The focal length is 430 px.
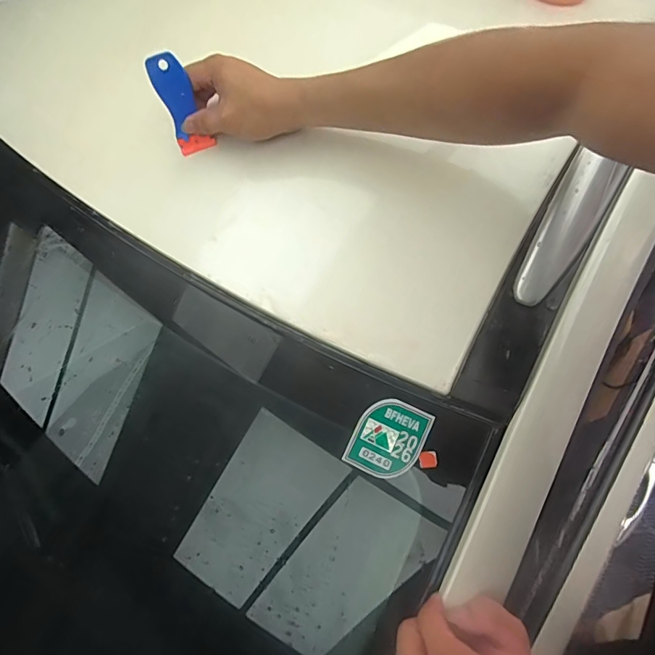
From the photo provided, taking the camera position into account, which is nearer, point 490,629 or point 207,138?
point 490,629

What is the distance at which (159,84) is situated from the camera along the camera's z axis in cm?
43.9

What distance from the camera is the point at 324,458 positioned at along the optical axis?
1.927ft

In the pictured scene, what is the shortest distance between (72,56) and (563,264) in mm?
725

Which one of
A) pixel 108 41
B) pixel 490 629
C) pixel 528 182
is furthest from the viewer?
pixel 108 41

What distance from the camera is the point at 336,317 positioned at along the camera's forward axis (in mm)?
397

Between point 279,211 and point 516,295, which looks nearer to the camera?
point 516,295

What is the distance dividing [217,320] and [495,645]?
351 mm

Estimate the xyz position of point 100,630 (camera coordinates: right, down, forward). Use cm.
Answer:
(-78.0, 104.1, 149.0)

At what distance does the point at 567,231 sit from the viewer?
0.381 metres

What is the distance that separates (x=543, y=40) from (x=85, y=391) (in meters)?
0.486

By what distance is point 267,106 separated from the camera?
421 mm

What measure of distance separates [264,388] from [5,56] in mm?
691

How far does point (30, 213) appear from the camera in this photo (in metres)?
0.519

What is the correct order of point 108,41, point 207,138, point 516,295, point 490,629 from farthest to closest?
point 108,41 > point 207,138 > point 516,295 > point 490,629

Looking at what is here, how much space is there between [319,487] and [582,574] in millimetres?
523

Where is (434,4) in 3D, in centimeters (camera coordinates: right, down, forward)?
(24.9, -75.3, 101.3)

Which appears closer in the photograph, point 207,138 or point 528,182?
point 528,182

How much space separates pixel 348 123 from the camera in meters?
0.420

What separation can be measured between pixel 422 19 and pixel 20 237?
103.7 centimetres

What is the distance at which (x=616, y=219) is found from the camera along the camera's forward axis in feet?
1.265

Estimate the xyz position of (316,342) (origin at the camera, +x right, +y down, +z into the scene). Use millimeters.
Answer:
(-10, 14, 396)

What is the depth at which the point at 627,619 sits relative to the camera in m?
0.597
